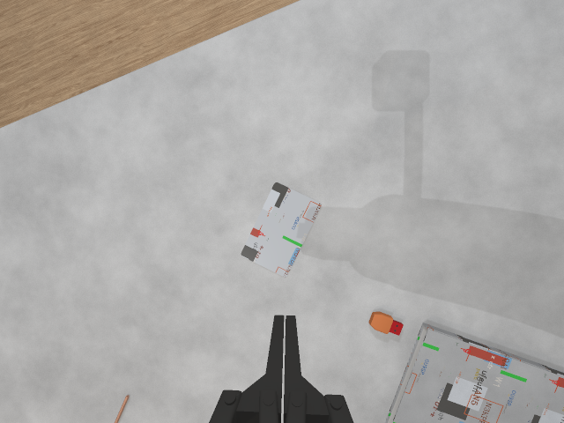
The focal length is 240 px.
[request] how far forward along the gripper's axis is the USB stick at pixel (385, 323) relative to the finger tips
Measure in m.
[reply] Something like 0.074 m.
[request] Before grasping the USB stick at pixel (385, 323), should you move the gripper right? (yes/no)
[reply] Yes.
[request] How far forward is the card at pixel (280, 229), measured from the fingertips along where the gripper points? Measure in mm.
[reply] 122 mm from the fingertips.
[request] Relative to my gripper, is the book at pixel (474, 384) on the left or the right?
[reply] I'd say right.
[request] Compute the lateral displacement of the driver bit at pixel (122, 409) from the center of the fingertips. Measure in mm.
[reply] About 179 mm to the left.
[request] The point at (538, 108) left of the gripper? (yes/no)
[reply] No.
